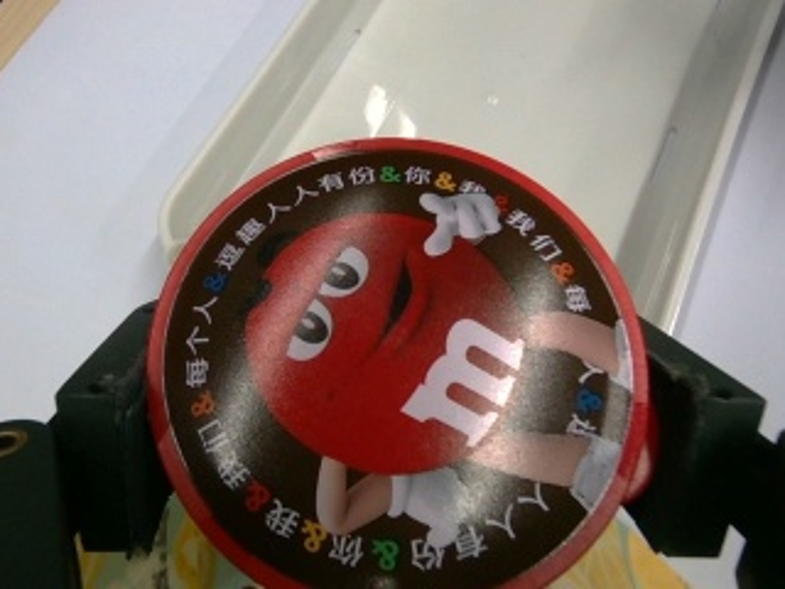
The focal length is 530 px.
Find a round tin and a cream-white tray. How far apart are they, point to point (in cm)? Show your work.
Round tin: pixel (398, 379), depth: about 7.0 cm
Cream-white tray: pixel (592, 89), depth: about 27.8 cm
Gap in the image plane: about 17.5 cm
Depth gap = 27.8 - 7.0 = 20.8 cm
Straight-line distance = sqrt(gap in the image plane^2 + depth gap^2) = sqrt(17.5^2 + 20.8^2) = 27.2 cm
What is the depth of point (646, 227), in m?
0.247
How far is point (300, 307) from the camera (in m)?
0.073
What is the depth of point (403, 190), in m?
0.077
